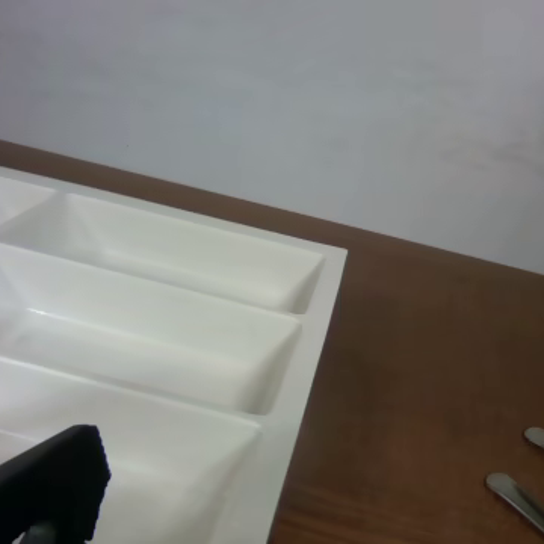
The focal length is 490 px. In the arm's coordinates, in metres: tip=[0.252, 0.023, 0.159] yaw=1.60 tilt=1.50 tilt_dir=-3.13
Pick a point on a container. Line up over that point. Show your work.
Container: at (129, 304)
Spot straight below the gripper: below the picture
Offset right in the picture: about -0.124 m
Offset up in the picture: about 0.233 m
Picture right, in the arm's axes = (cos(yaw), sin(yaw)) = (cos(1.60), sin(1.60)) = (-0.029, 1.000)
Picture up, in the arm's axes = (-sin(yaw), cos(yaw)) = (-1.000, -0.029)
Move = offset right * picture right + offset up * picture up = -0.124 * (-0.029, 1.000) + 0.233 * (-1.000, -0.029) = (-0.229, -0.131) m
Target = tip + move = (0.252, 0.023) + (-0.229, -0.131) = (0.023, -0.108) m
Length of the move = sqrt((-0.229)^2 + (-0.131)^2) = 0.264 m
Lined up before moving (within 0.02 m)? 0.264 >= 0.02, so no
